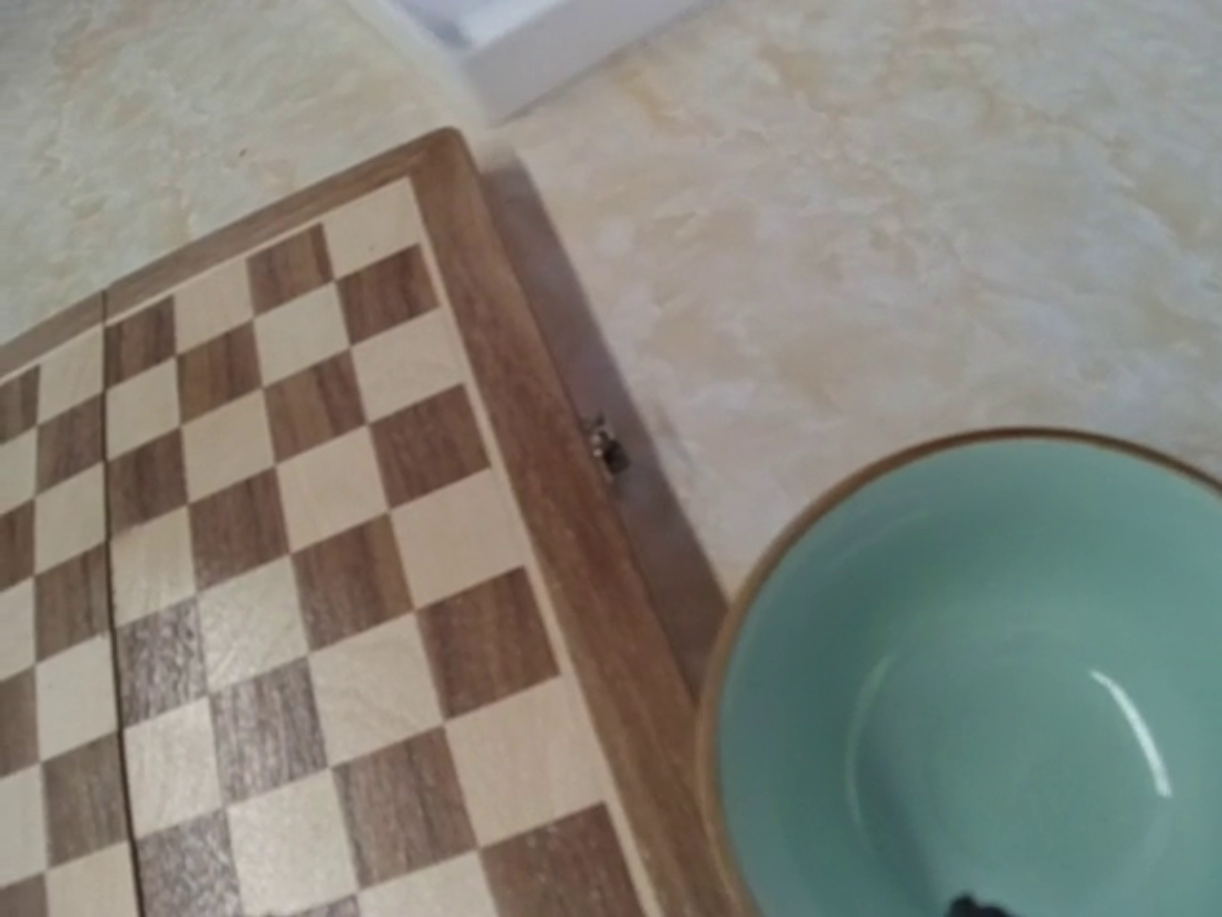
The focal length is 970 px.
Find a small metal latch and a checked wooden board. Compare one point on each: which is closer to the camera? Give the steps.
Small metal latch: pixel (608, 449), depth ≈ 26.8 cm
Checked wooden board: pixel (337, 663), depth ≈ 23.4 cm
Compare the depths: 23.4 < 26.8
Answer: checked wooden board
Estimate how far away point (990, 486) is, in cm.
18.3
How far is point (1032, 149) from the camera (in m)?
0.30
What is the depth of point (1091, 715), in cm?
18.3
